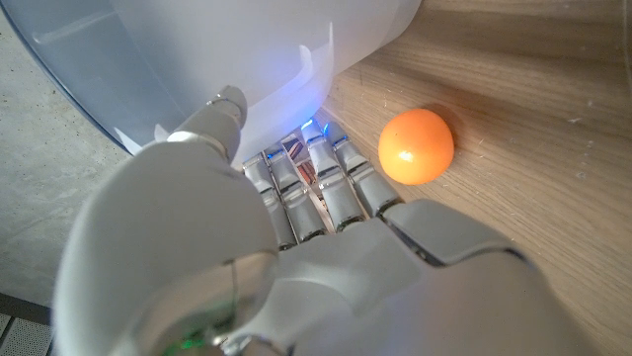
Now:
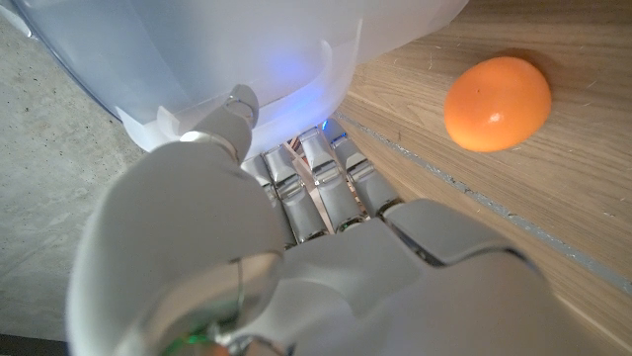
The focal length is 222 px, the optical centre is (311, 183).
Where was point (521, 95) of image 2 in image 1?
[425, 142]
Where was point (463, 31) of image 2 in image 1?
[403, 81]
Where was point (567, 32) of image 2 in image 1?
[462, 98]
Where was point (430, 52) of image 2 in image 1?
[384, 93]
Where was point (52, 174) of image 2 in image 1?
[67, 152]
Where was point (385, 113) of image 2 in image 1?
[358, 137]
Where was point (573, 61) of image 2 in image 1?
[468, 121]
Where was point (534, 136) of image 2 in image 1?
[454, 177]
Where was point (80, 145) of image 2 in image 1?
[95, 129]
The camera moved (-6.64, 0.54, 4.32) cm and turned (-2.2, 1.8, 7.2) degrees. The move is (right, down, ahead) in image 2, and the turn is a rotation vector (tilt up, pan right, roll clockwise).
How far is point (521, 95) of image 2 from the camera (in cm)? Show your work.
In image 1: (425, 142)
Lens distortion: small, but non-square pixels can throw off triangulation
Depth ≈ 17.3 cm
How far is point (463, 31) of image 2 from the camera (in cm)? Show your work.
In image 1: (403, 81)
Lens distortion: small, but non-square pixels can throw off triangulation
Depth ≈ 22.4 cm
